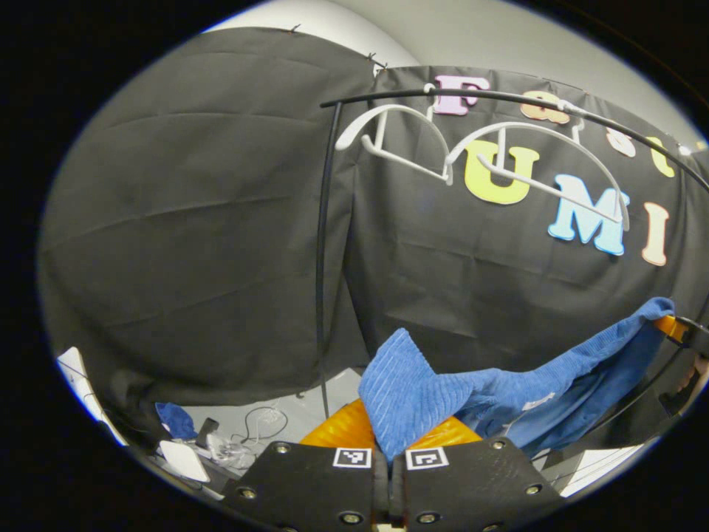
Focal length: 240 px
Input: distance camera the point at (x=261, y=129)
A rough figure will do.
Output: 72 centimeters
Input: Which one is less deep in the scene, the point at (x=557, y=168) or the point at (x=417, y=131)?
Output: the point at (x=557, y=168)
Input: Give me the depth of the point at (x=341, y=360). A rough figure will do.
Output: 129 centimeters
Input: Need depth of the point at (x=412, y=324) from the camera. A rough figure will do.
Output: 102 centimeters
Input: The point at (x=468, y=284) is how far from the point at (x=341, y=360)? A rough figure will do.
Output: 88 centimeters
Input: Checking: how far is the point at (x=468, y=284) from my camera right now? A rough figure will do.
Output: 86 centimeters
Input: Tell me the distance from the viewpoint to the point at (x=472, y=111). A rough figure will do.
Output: 77 centimeters
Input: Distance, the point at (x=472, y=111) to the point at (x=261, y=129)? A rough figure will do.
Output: 93 centimeters
